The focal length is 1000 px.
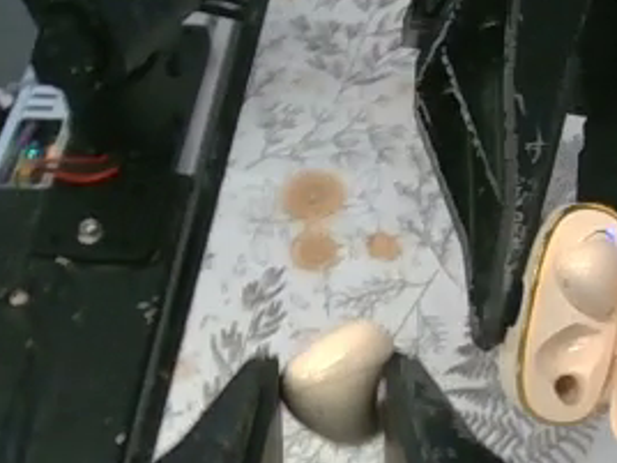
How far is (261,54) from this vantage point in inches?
26.40

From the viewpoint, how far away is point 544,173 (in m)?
0.237

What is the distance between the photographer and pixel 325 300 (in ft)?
1.776

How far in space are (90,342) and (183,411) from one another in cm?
6.7

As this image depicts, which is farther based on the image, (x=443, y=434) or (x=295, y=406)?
(x=295, y=406)

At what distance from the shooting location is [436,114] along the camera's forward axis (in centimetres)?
27.7

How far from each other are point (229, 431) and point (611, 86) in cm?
20.1

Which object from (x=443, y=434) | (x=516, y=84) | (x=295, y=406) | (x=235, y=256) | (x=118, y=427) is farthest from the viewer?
(x=235, y=256)

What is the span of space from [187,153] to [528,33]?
0.406 metres

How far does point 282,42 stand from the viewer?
0.678 m

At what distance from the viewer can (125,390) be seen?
0.512m

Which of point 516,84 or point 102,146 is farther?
point 102,146

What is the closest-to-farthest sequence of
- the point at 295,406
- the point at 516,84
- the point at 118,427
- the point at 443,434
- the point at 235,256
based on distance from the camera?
the point at 443,434
the point at 295,406
the point at 516,84
the point at 118,427
the point at 235,256

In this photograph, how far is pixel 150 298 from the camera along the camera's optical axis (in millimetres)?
547

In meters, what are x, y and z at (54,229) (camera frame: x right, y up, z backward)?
(-0.145, 0.001, -0.575)

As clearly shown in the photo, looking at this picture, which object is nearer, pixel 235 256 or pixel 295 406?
pixel 295 406

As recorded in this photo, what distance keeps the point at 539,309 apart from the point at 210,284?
0.341 metres

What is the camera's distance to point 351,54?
665 mm

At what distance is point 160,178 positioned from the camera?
59.3cm

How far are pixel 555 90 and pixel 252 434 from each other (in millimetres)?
149

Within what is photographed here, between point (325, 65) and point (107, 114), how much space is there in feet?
0.523

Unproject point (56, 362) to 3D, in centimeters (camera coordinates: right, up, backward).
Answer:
(-13.2, -6.9, -52.4)

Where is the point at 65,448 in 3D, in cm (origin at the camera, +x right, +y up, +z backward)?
(-12.0, -10.7, -49.3)
